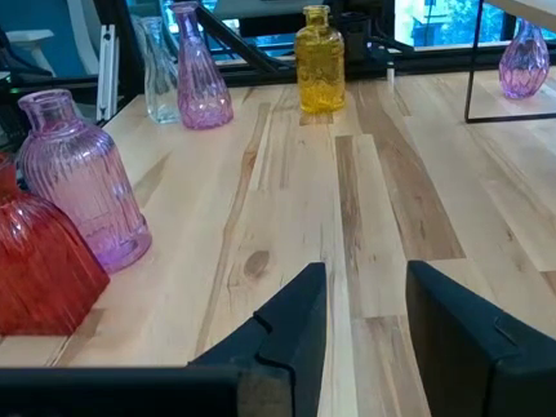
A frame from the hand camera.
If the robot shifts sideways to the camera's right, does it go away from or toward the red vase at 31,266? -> Away from
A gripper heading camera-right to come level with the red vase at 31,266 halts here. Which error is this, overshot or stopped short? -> Overshot
